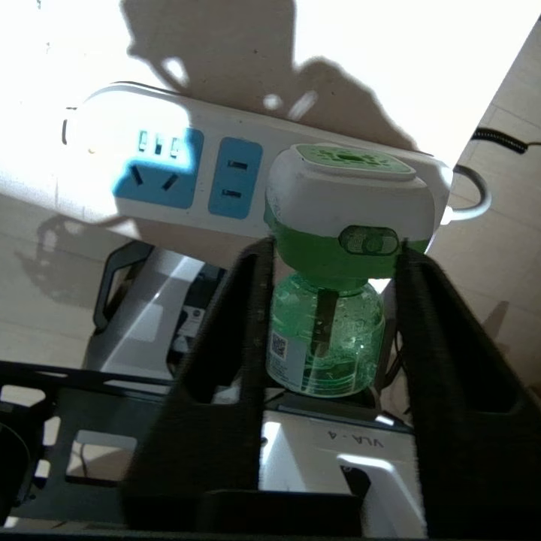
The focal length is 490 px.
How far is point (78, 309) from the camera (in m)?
1.081
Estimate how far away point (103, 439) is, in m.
0.443
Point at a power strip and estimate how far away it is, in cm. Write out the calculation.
Location: (179, 152)
Edges: (238, 234), (266, 116)
Apparent size = √((266 - 238)² + (234 - 116)²) = 121 px
Real size ≈ 5.4 cm
Depth = focal length × real size / apparent size = 490 × 5.4 / 121 = 21.9 cm
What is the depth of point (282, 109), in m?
0.234
